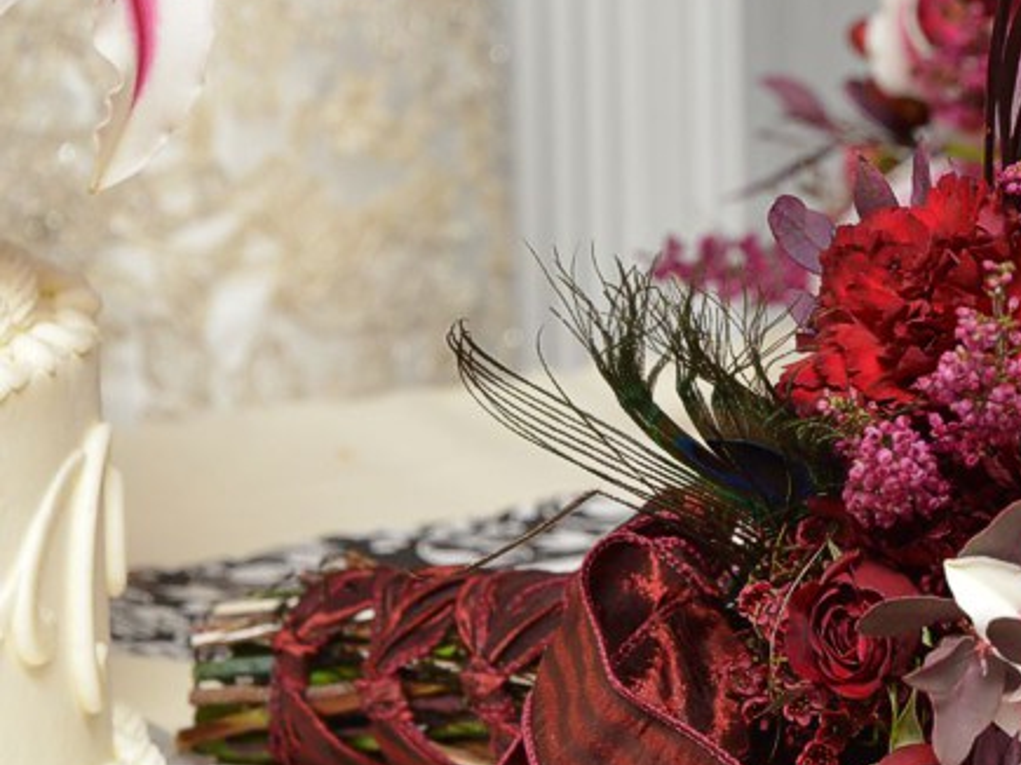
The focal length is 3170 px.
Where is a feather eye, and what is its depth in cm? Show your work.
Pixel: (653, 369)
Endpoints: (461, 327), (832, 482)
Span in the image = √((832 − 461)² + (482 − 327)²) = 402 px
Real span ≈ 12.0 cm
Distance = focal length × real span ÷ span in the image = 3170 × 12.0 ÷ 402 = 94.6 cm
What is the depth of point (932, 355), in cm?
89.0
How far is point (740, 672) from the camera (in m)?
0.934
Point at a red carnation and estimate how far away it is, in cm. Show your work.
Pixel: (893, 296)
Endpoints: (810, 409), (977, 181)
Span in the image = √((977 − 810)² + (409 − 181)²) = 283 px
Real span ≈ 8.0 cm
Distance = focal length × real span ÷ span in the image = 3170 × 8.0 ÷ 283 = 89.6 cm
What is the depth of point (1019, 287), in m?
0.899
